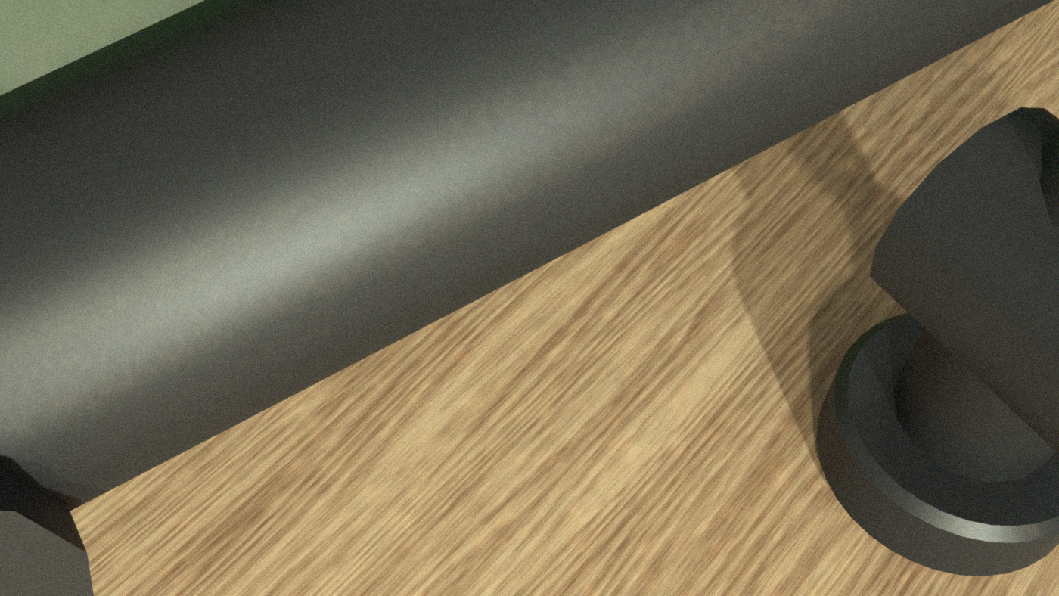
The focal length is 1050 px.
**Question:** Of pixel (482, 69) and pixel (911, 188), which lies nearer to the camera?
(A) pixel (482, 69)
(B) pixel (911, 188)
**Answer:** (A) pixel (482, 69)

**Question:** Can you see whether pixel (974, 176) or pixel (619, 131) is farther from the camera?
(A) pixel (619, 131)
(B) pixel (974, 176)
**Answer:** (B) pixel (974, 176)

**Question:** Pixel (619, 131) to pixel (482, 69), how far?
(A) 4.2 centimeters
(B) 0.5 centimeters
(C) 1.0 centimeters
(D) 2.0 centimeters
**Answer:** (D) 2.0 centimeters

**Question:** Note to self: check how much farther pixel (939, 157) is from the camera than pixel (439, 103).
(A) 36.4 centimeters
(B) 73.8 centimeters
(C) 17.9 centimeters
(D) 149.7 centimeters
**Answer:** (A) 36.4 centimeters

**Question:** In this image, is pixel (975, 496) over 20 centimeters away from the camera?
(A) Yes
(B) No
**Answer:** (A) Yes

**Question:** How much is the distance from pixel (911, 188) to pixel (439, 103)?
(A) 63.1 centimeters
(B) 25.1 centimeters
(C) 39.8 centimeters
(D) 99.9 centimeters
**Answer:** (C) 39.8 centimeters

